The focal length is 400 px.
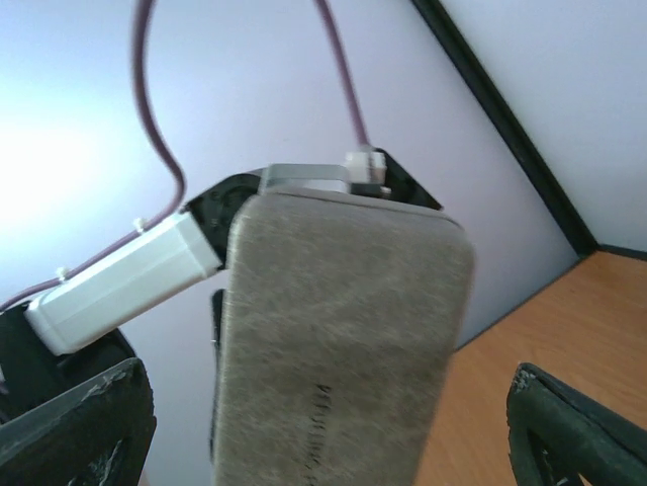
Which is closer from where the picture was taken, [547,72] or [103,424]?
[103,424]

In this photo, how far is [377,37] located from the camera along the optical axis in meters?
0.664

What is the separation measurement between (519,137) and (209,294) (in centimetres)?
60.1

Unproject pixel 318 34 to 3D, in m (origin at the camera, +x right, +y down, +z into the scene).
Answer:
(-0.007, -0.343, 0.655)

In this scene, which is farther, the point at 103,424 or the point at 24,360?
the point at 24,360

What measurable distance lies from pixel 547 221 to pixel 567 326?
0.240m

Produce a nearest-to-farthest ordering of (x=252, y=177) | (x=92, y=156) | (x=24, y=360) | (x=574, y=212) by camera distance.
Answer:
(x=252, y=177) → (x=24, y=360) → (x=92, y=156) → (x=574, y=212)

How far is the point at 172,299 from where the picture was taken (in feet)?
2.283

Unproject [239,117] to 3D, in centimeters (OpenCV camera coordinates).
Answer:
(-14.0, -20.5, 65.8)

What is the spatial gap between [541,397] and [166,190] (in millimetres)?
652

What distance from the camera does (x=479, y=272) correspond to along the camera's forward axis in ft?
2.360

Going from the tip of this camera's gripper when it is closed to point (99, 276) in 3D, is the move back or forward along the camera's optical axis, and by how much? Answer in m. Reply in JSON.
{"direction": "forward", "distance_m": 0.212}

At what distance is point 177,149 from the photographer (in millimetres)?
648

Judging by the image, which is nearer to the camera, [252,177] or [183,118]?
[252,177]

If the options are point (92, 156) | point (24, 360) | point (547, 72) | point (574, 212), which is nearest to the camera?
point (24, 360)

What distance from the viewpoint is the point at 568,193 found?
0.673 meters

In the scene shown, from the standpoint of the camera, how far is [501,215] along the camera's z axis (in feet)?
2.319

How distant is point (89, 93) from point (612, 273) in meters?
0.840

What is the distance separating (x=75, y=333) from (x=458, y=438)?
17.56 inches

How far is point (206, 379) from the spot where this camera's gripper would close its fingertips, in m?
0.694

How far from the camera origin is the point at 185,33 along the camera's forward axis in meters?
0.626

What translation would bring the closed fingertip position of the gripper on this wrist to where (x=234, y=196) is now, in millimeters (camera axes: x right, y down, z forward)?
(-63, -63, 177)

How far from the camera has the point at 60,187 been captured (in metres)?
0.628

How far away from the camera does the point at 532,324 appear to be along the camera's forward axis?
59.1 centimetres

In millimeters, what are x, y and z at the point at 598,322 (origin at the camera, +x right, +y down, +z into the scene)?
(358, 106, 508)

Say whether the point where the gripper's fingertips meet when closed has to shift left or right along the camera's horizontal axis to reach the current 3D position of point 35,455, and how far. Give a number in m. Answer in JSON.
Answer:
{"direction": "left", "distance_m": 0.046}

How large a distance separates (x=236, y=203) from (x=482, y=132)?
0.560m
